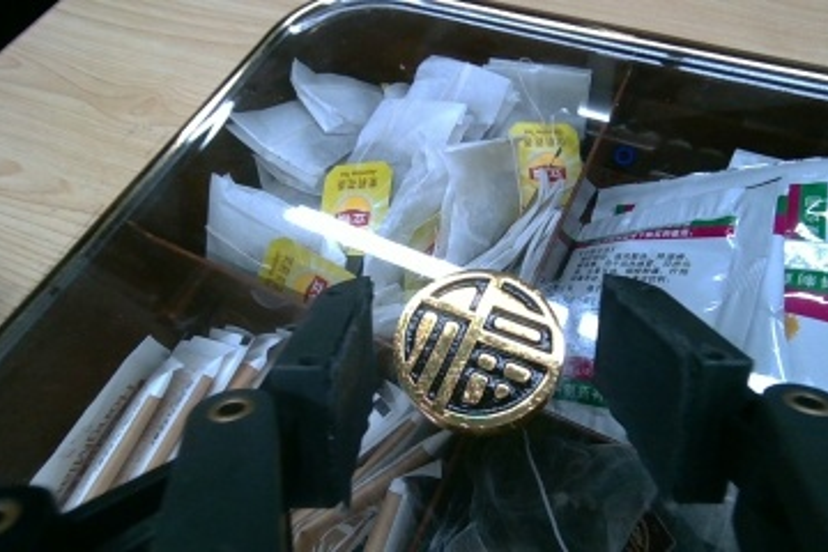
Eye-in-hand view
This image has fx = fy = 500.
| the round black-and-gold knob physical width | 3 cm |
